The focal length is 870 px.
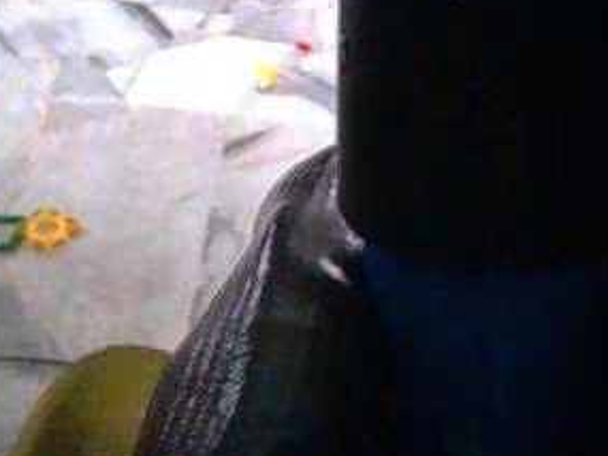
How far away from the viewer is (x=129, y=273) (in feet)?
4.021

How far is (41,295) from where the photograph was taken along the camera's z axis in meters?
1.184

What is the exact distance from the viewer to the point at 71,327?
1.144 m

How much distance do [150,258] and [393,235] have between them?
3.961 feet

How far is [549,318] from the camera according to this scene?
64 millimetres

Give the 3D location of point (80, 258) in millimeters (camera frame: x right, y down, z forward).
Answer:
(-307, 39, 1242)

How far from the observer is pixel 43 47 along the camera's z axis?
168.3 centimetres

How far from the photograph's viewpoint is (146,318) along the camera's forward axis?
116.4cm

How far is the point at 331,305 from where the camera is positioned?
6.7 cm

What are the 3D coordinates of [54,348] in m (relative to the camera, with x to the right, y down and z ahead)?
(-0.304, 0.144, 1.118)

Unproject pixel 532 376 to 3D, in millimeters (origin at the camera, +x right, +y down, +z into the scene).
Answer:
(18, 11, 67)

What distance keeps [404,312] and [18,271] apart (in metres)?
1.215

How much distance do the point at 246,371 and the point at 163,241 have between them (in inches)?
48.54

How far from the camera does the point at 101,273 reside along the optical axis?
4.011ft

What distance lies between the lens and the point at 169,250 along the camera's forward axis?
126.8 centimetres
